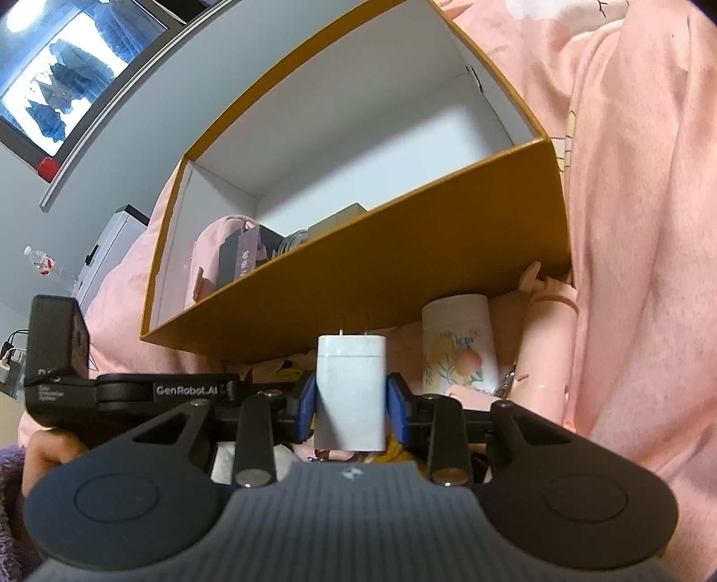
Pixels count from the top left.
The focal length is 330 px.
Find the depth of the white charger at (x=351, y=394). Estimated at 5.2 inches.
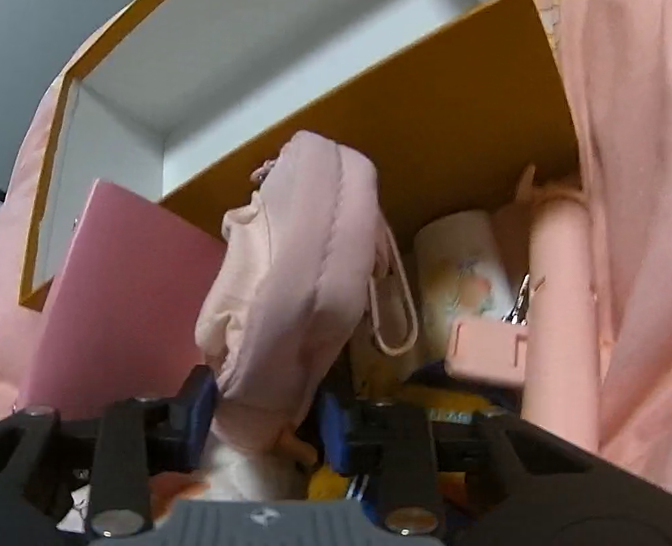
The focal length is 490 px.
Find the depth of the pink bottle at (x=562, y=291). Estimated at 6.7 inches.
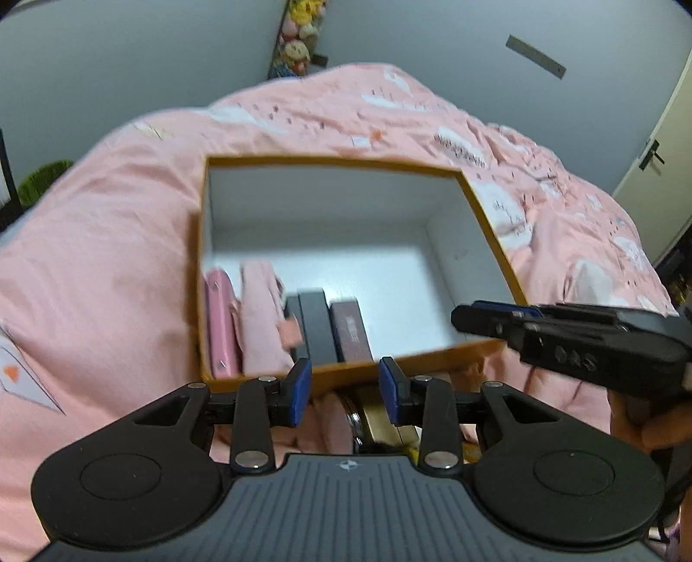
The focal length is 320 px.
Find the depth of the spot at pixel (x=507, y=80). Estimated at 61.8 inches.
